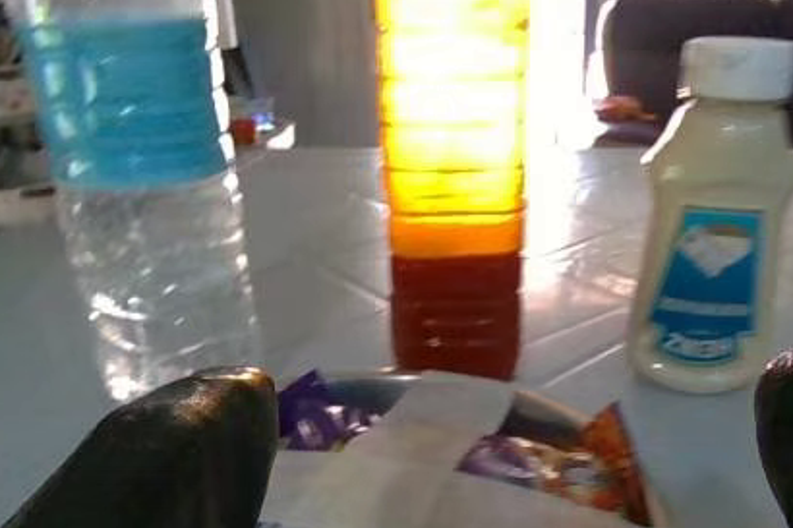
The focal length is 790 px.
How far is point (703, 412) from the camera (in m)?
0.324
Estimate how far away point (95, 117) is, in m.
0.252
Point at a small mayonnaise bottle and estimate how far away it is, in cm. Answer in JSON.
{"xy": [724, 167], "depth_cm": 30.0}
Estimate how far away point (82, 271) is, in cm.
28.2
